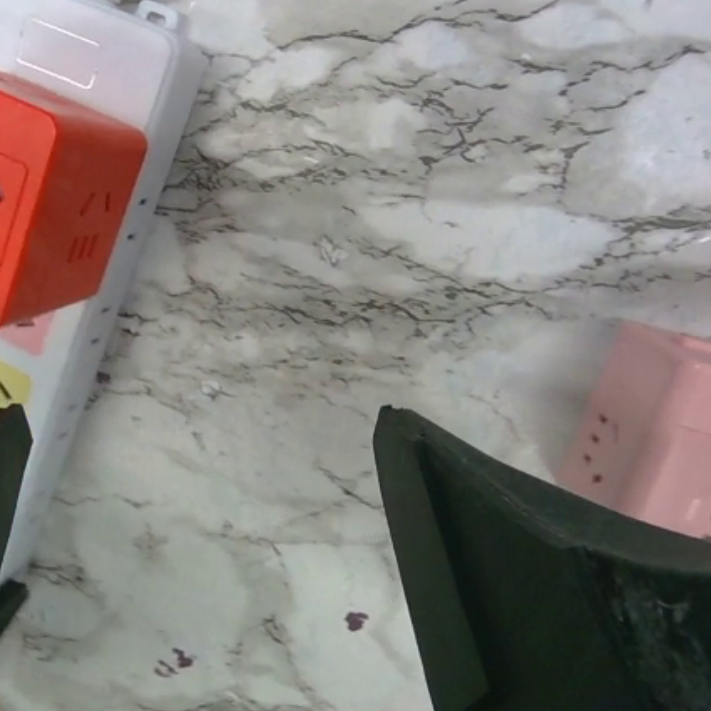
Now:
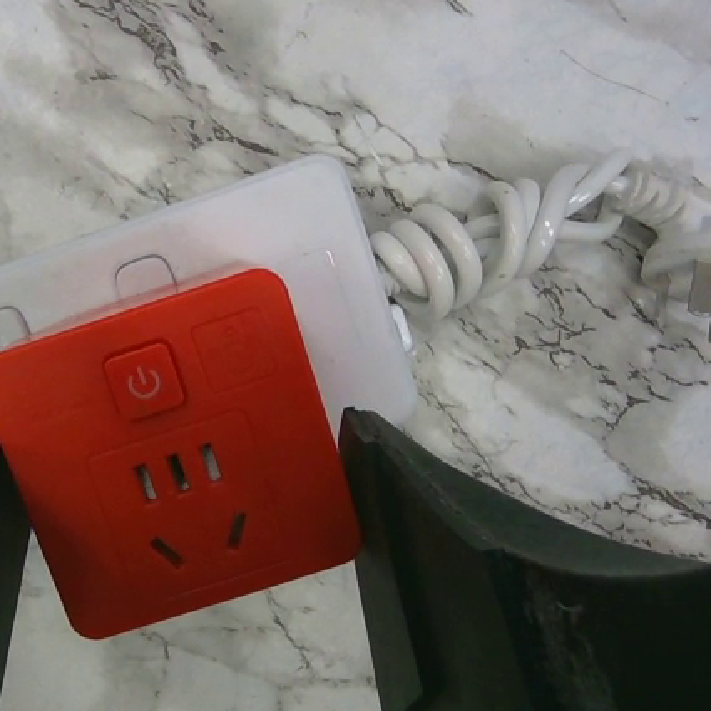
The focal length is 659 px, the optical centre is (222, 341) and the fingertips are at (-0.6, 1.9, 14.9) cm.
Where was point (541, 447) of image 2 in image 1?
[499, 241]
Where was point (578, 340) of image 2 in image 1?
[481, 127]
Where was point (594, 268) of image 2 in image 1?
[461, 53]
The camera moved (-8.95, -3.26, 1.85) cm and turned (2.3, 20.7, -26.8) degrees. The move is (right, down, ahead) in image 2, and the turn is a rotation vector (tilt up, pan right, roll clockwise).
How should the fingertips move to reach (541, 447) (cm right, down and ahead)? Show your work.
In image 1: (499, 241)
Lens distortion: small
Corrected for the turn = (499, 241) rotated by (-2.3, -20.7, 26.8) degrees = (261, 346)
Parallax in x = 261 − 541 = -280 px
Pixels from centre = 261 − 222 = 39 px
Depth = (focal length × move right − pixels from centre × move ahead) / parallax = (659 × (-8.95) − 39 × 1.85) / (-280) = (-5898.05 − 72.15) / (-280) = -5970.2 / (-280) = 21.3 cm
Right of the camera = (x − centre x) × depth / focal length = (541 − 222) × 21.3 / 659 = 10.3 cm
Down from the camera = (y − centre y) × depth / focal length = (447 − 341) × 21.3 / 659 = 3.4 cm
From the fingertips = (right, down, depth) − fingertips = (10.3, 3.4, 21.3) − (-0.6, 1.9, 14.9) = (10.9, 1.5, 6.4) cm
Between the fingers? no
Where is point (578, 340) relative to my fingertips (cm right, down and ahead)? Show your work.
In image 1: (481, 127)
Lens distortion: small
Corrected for the turn = (481, 127) rotated by (-2.3, -20.7, 26.8) degrees = (292, 247)
Parallax in x = 292 − 578 = -286 px
Pixels from centre = 292 − 222 = 70 px
Depth = (focal length × move right − pixels from centre × move ahead) / parallax = (659 × (-8.95) − 70 × 1.85) / (-286) = (-5898.05 − 129.5) / (-286) = -6027.55 / (-286) = 21.1 cm
Right of the camera = (x − centre x) × depth / focal length = (578 − 222) × 21.1 / 659 = 11.4 cm
Down from the camera = (y − centre y) × depth / focal length = (340 − 341) × 21.1 / 659 = 0.0 cm
From the fingertips = (right, down, depth) − fingertips = (11.4, 0.0, 21.1) − (-0.6, 1.9, 14.9) = (12.0, -1.9, 6.2) cm
Between the fingers? no
